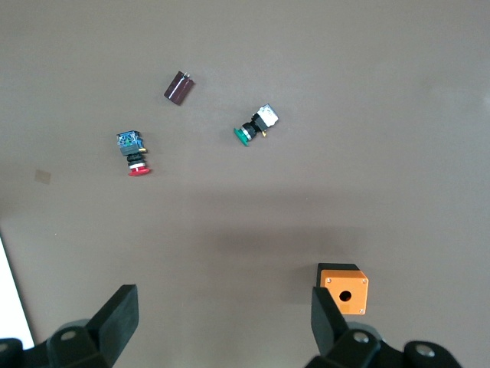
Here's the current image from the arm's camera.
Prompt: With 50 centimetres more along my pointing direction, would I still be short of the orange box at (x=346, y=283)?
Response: no

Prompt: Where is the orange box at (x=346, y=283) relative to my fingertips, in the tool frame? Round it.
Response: Go 0.19 metres right, 0.16 metres down and 0.35 metres forward.

